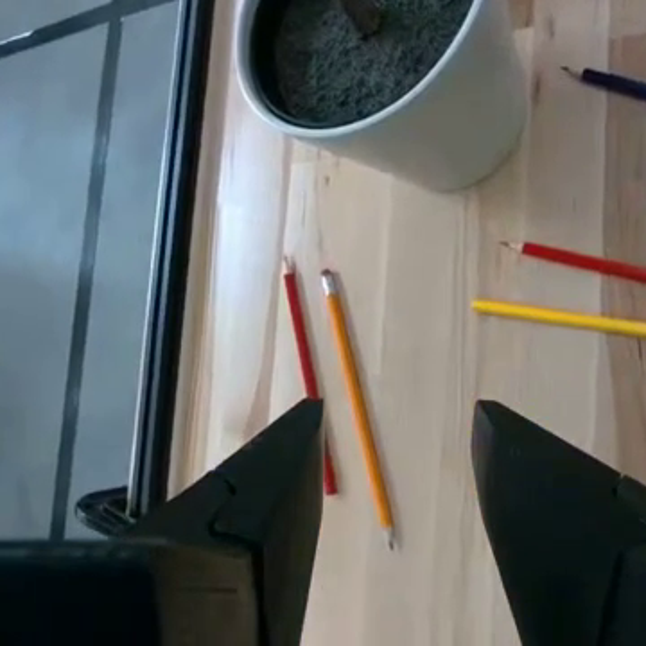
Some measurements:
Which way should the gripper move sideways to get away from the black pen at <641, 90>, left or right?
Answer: left
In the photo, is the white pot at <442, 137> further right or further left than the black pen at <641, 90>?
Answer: left
